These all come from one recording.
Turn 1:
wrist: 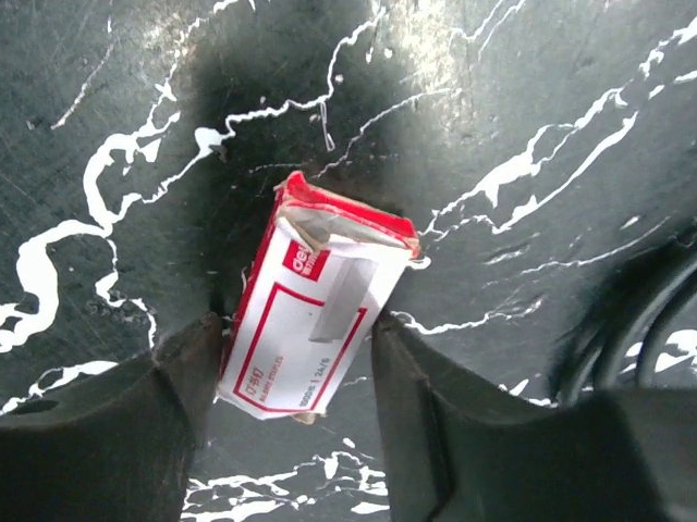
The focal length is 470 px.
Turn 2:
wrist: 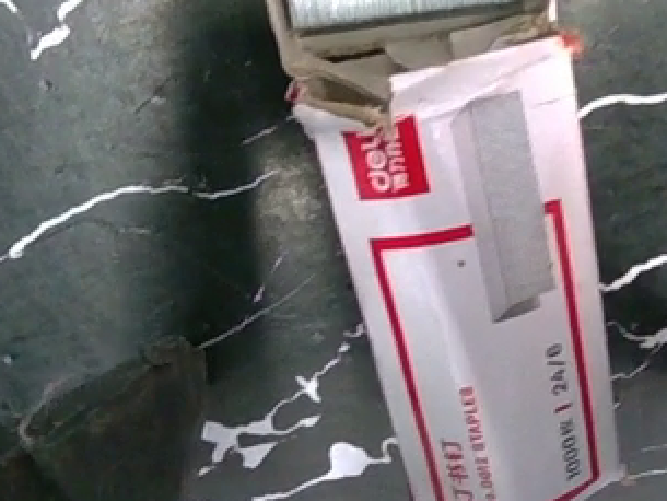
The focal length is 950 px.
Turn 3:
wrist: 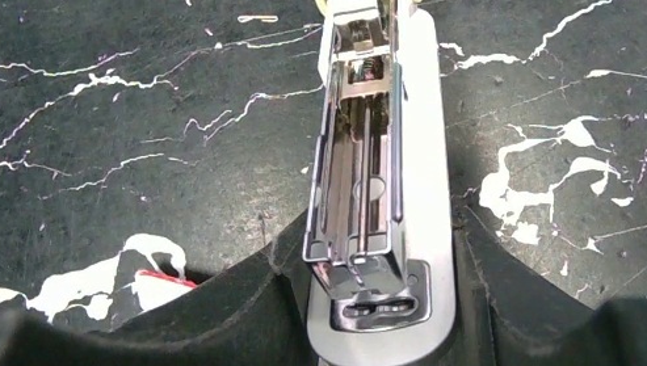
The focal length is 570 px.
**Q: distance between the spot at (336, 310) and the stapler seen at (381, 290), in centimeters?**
1 cm

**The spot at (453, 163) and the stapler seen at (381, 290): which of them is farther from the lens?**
the spot at (453, 163)

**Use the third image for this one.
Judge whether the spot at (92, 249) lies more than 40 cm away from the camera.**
no

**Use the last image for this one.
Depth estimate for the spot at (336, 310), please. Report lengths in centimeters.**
11 cm

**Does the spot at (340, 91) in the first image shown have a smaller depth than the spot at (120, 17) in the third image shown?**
yes

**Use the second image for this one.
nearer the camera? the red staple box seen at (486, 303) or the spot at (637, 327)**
the red staple box seen at (486, 303)

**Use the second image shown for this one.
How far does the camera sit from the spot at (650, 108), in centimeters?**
13 cm

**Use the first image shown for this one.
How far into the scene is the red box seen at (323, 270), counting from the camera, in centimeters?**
12 cm

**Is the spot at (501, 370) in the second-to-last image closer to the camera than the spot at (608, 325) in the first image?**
yes

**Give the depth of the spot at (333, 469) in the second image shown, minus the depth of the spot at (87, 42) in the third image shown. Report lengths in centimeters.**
-3 cm

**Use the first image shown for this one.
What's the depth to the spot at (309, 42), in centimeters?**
11 cm

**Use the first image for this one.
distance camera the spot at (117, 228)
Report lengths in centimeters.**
13 cm

